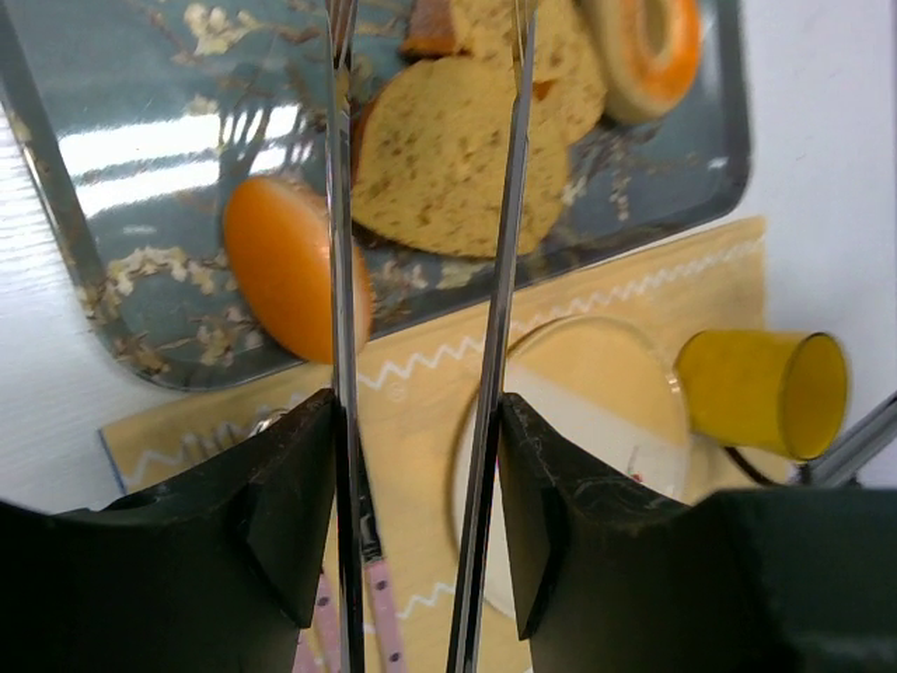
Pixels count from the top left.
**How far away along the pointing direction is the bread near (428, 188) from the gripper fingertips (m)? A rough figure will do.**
0.14 m.

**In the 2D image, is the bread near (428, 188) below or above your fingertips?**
Above.

